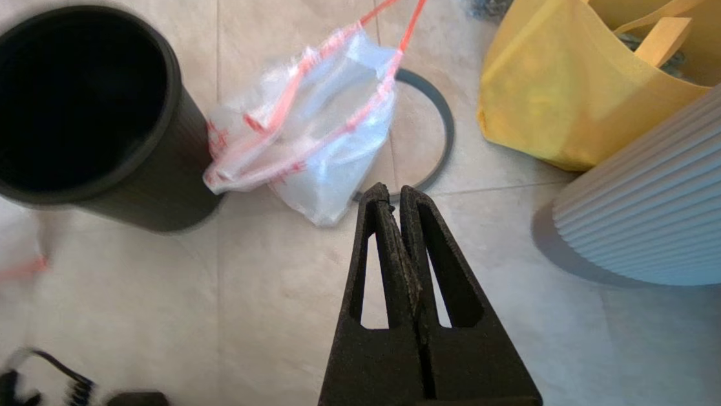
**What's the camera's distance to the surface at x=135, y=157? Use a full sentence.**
The distance between the lens and the surface at x=135, y=157 is 44.5 centimeters.

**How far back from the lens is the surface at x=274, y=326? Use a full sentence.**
The depth of the surface at x=274, y=326 is 65.3 centimeters.

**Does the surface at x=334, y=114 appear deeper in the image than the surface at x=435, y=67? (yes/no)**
no

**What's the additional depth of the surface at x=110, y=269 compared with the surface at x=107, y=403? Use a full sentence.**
How much farther the surface at x=110, y=269 is than the surface at x=107, y=403 from the camera: 11.7 centimeters.

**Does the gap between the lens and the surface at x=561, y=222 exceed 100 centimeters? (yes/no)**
no

